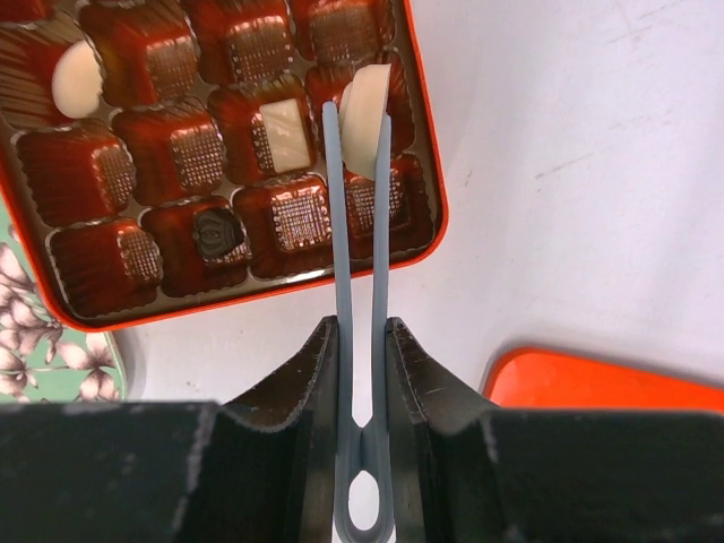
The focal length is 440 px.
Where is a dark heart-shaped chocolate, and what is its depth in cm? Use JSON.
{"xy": [217, 229], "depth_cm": 22.7}
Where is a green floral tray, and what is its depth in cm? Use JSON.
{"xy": [51, 362], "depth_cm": 25.6}
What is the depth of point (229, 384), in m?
0.264
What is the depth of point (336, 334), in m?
0.124
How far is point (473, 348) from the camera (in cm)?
26.1
